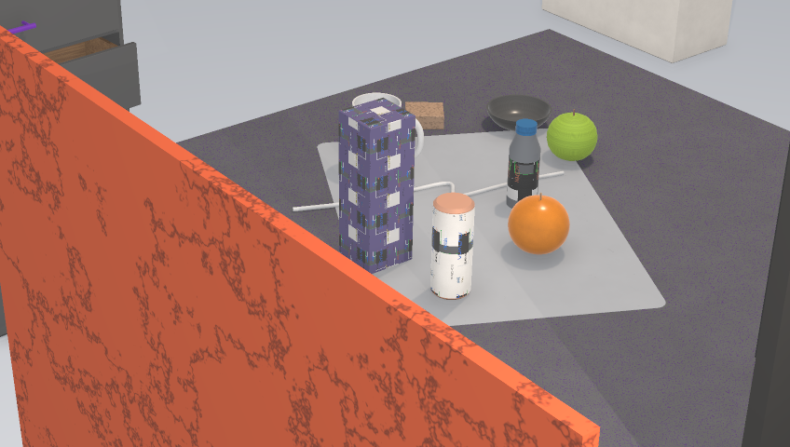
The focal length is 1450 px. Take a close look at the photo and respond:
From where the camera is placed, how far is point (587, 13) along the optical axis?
500.9 cm

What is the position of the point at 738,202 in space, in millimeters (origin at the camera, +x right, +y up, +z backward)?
(503, 31, -2127)

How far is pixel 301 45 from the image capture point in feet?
15.957

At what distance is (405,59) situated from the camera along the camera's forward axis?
477.1 cm

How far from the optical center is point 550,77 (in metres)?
2.519

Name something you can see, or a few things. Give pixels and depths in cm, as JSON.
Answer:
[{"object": "bowl", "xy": [517, 110], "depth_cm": 237.5}, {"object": "box", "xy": [428, 114], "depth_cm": 232.4}]

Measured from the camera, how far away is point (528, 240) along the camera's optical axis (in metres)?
1.947

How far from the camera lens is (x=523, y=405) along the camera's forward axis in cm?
122.4

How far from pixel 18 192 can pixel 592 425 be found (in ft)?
3.584

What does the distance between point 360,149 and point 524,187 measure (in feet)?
1.047

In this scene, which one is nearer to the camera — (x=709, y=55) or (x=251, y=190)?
(x=251, y=190)

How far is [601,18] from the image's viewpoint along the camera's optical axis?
4.962 meters

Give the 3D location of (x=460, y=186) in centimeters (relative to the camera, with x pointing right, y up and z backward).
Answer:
(9.8, 5.5, -215.7)

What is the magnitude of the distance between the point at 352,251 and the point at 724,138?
711mm

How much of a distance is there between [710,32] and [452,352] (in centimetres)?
375.9

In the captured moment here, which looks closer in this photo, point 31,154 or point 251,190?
point 31,154

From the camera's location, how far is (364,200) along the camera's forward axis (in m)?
1.885

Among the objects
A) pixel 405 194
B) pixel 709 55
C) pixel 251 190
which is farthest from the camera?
pixel 709 55
